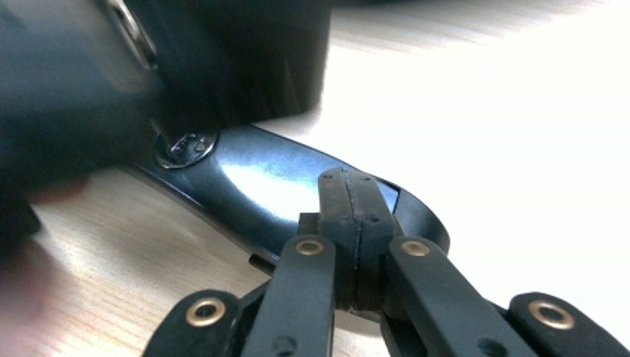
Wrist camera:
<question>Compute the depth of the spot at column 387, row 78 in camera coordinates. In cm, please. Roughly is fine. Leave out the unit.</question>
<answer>17</answer>
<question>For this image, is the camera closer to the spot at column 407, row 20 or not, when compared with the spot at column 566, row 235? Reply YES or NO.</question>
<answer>NO</answer>
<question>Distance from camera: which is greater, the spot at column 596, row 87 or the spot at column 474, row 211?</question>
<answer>spot at column 596, row 87</answer>
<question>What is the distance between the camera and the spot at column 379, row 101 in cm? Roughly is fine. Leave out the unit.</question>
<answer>16</answer>
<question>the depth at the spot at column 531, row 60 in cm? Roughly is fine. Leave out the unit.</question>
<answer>19</answer>
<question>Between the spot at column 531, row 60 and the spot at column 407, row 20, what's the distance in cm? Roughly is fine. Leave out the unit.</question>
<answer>8</answer>
